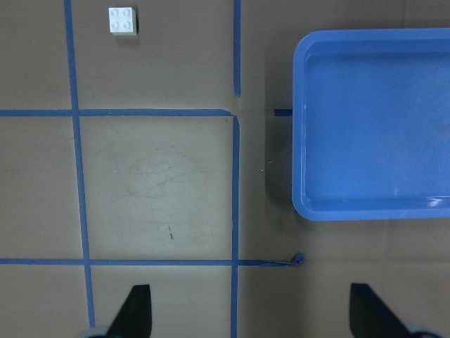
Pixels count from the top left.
If the gripper moved sideways into the block located at <122, 17>, which side of the gripper, right or left, would lead into the contact, as the camera sees it?
Left
If this image were displayed mirrored, would the block located at <122, 17> show up on the right or left half?
Right
